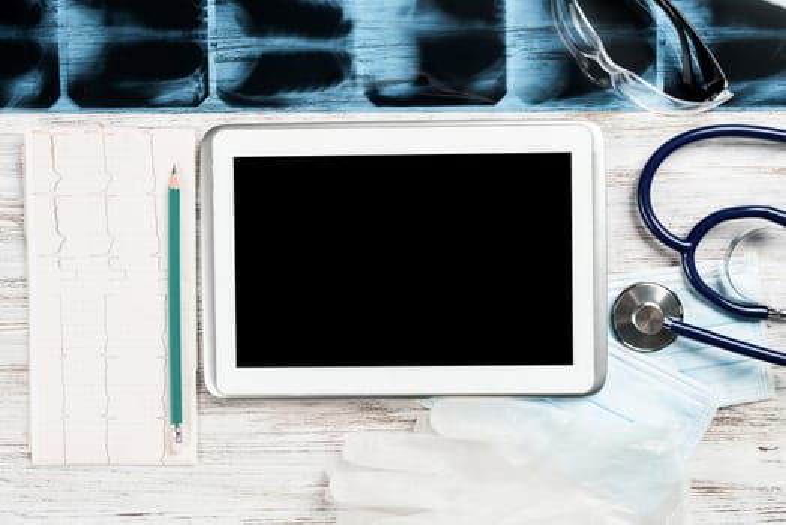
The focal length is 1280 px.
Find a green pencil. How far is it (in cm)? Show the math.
Location: (174, 311)
Edge pixels: (174, 167), (177, 440)
Span in the image = sqrt((177 - 174)**2 + (440 - 167)**2) = 273 px
Real span ~ 17.7 cm
Depth = focal length * real span / span in the image = 1280 * 17.7 / 273 = 83.0 cm
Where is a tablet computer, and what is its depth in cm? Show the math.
Location: (402, 260)
Edge pixels: (204, 263), (603, 257)
Span in the image = sqrt((603 - 204)**2 + (263 - 257)**2) = 399 px
Real span ~ 25.4 cm
Depth = focal length * real span / span in the image = 1280 * 25.4 / 399 = 81.5 cm
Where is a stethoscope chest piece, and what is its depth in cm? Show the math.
Location: (645, 315)
Edge pixels: (629, 347), (662, 285)
Span in the image = sqrt((662 - 629)**2 + (347 - 285)**2) = 70 px
Real span ~ 4.5 cm
Depth = focal length * real span / span in the image = 1280 * 4.5 / 70 = 82.3 cm
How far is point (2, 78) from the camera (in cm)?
83.1
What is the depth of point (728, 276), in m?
0.82
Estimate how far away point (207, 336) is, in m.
0.83
